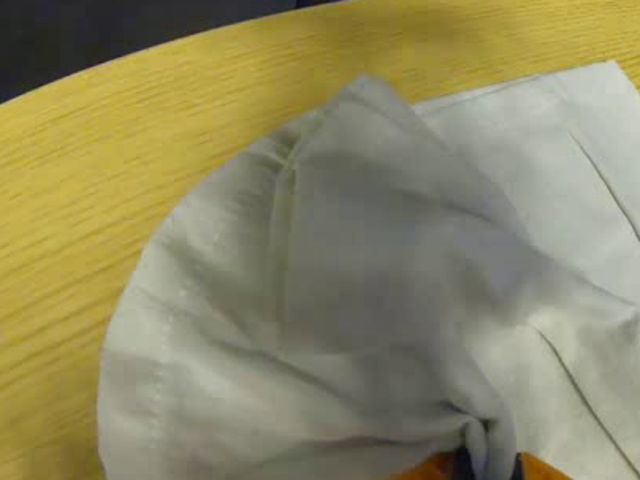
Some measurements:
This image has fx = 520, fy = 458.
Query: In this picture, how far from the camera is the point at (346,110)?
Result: Roughly 17.3 centimetres.
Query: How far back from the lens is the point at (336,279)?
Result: Maybe 15.1 centimetres.
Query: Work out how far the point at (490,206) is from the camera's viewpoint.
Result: Its depth is about 16.9 centimetres.
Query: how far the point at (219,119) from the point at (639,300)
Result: About 17.6 centimetres apart.
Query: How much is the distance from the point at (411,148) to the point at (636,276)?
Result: They're about 10.5 centimetres apart.
